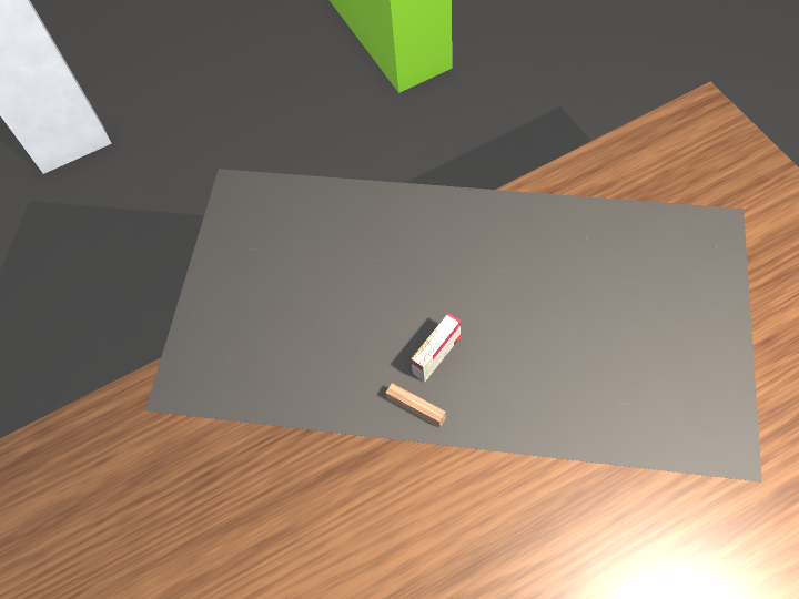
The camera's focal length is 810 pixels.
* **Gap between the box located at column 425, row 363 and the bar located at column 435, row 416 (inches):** 0.9
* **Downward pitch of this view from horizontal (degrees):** 61
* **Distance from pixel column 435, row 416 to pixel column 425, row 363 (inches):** 2.3
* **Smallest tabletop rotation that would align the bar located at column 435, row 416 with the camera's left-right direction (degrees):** 31
